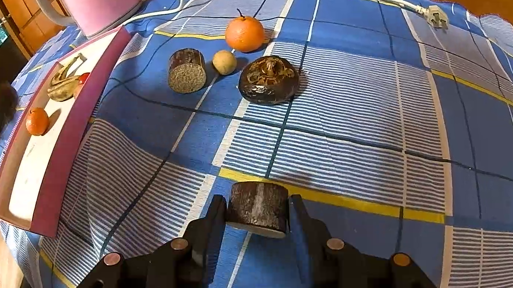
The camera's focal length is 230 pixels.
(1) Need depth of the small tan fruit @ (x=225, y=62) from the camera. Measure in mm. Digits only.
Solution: 195
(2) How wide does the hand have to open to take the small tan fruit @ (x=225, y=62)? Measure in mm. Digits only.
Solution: 21
